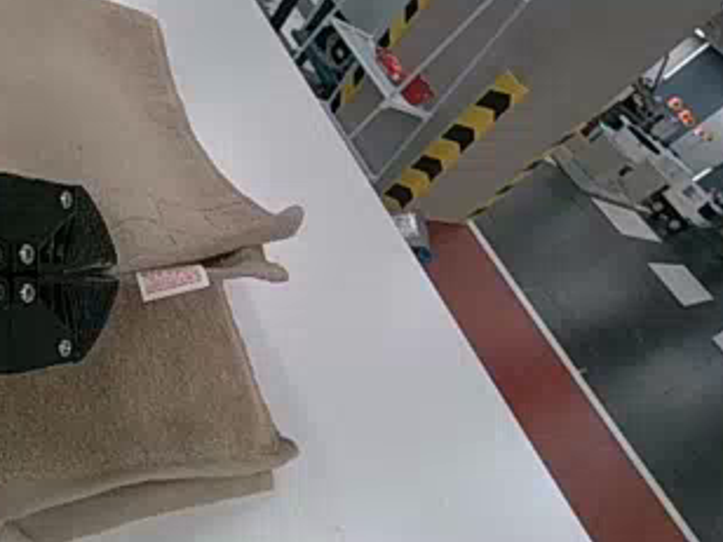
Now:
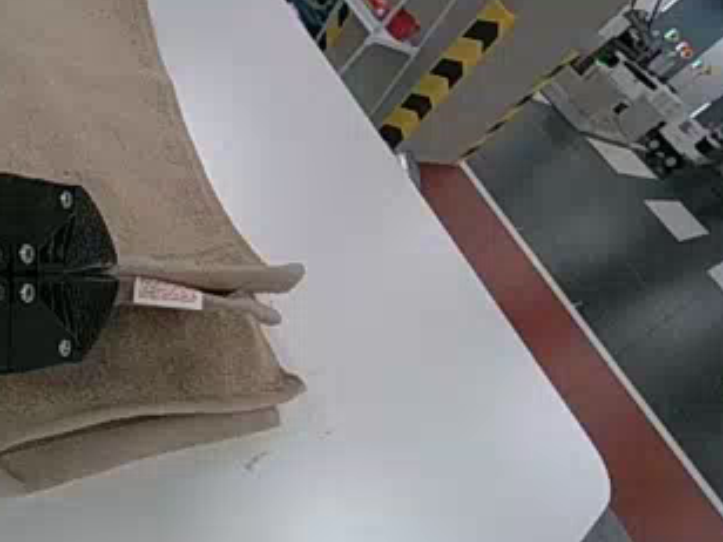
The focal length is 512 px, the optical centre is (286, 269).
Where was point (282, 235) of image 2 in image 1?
[311, 363]
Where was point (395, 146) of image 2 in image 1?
[404, 205]
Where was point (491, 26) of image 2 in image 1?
[503, 97]
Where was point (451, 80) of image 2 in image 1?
[463, 145]
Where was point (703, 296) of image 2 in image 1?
[708, 364]
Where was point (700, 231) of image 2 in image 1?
[705, 296]
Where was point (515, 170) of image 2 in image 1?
[521, 229]
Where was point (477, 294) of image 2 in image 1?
[498, 413]
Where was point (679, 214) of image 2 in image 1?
[684, 278]
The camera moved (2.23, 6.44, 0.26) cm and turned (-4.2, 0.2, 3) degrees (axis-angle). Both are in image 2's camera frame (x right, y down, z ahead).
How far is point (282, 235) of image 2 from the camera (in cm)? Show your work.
Same point in image 1: (311, 363)
Lens distortion: small
Without the rotation = (311, 363) rotated by (4.2, -0.2, -3) degrees = (313, 323)
Parallax in y = 323 - 235 = 88 px
Pixels from centre = 323 - 269 = 54 px
Depth = (focal length × move down - pixels from centre × move ahead) / parallax = (512 × 6.44 - 54 × 0.26) / 88 = (3297.28 - 14.04) / 88 = 3283.24 / 88 = 37.3 cm
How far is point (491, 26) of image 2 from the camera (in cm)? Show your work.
Same point in image 1: (503, 97)
Lens distortion: small
Without the rotation = (503, 97) rotated by (4.2, -0.2, -3) degrees = (497, 43)
Parallax in y = 43 - 26 = 17 px
Pixels from centre = 43 - 269 = -226 px
Depth = (focal length × move down - pixels from centre × move ahead) / parallax = (512 × 6.44 - (-226) × 0.26) / 17 = (3297.28 - (-58.76)) / 17 = 3356.04 / 17 = 197.4 cm
